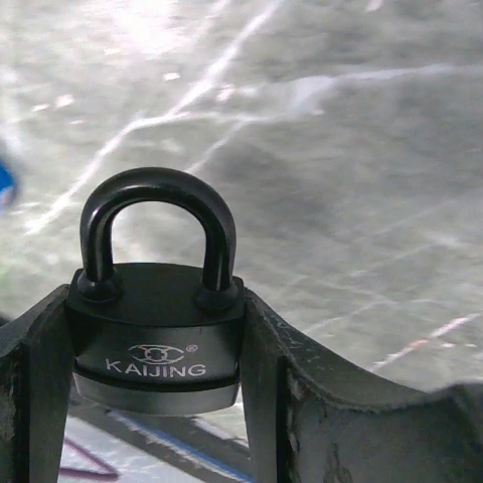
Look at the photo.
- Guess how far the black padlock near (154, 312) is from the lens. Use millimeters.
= 122
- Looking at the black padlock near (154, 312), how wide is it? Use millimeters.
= 52
